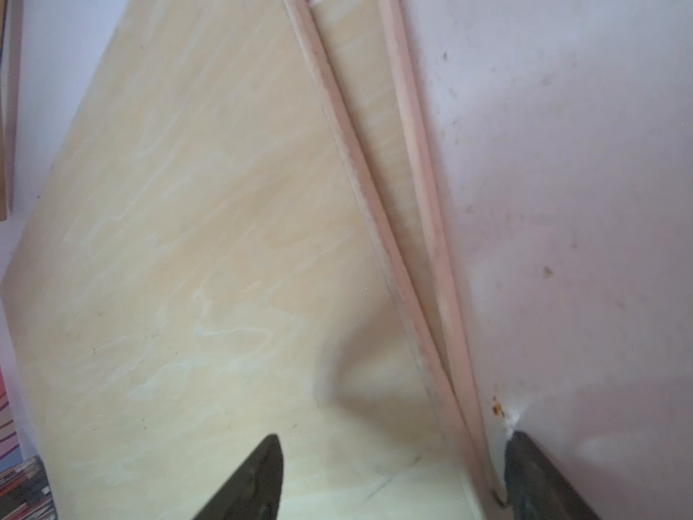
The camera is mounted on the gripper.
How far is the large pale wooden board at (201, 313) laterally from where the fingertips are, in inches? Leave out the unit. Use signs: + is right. -3
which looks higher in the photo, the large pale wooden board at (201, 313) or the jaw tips the large pale wooden board at (201, 313)
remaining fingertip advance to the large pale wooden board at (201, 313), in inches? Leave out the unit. 2
